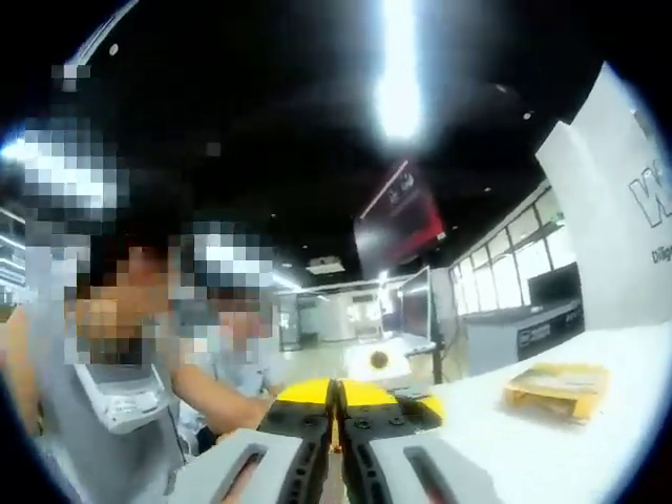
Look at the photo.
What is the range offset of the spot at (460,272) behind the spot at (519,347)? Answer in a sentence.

The spot at (460,272) is farther from the camera than the spot at (519,347) by 357 centimetres.

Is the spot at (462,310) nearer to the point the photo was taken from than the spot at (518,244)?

No.

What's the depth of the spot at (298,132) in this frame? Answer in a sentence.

From the lens, the spot at (298,132) is about 174 centimetres away.

